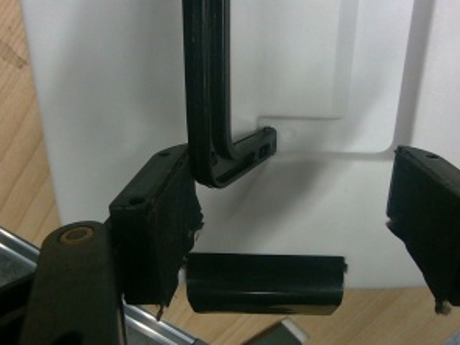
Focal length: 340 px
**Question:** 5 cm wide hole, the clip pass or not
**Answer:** yes

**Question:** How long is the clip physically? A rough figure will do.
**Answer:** 7 cm

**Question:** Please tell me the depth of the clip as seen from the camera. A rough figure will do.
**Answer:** 15 cm

